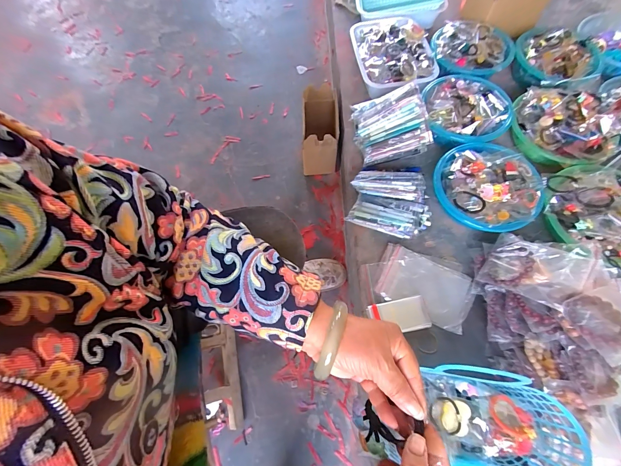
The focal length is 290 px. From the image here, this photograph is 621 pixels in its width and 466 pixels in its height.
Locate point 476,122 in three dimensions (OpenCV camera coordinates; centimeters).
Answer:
(40.0, -26.7, 69.1)

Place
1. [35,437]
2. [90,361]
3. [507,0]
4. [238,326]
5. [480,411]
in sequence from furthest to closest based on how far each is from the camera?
[507,0] > [480,411] > [238,326] > [90,361] > [35,437]

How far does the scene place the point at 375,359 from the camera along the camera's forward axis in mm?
249

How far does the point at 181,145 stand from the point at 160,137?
104mm

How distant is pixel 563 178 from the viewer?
0.63m

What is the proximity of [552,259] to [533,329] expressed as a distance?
14.2cm

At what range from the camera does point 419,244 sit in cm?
66.7

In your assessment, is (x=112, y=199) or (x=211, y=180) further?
(x=211, y=180)

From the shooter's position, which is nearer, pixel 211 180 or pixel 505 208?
pixel 505 208

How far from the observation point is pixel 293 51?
123.6cm

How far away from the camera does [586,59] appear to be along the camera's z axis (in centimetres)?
77.3

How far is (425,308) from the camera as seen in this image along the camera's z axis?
60.2 centimetres

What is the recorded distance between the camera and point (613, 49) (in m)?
0.83

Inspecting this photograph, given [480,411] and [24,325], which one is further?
[480,411]

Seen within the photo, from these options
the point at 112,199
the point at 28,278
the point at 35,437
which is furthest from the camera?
the point at 112,199

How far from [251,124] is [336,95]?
35.8cm

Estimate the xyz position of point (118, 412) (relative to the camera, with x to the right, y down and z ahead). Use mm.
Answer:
(-139, 131, 207)

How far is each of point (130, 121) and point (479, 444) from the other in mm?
1436

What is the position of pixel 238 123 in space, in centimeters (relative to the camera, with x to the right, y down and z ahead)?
(-26.9, -40.7, 106.4)

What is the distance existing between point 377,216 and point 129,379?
0.55 metres

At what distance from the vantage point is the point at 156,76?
1243 mm

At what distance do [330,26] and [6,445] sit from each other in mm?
1293

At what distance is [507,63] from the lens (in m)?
0.78
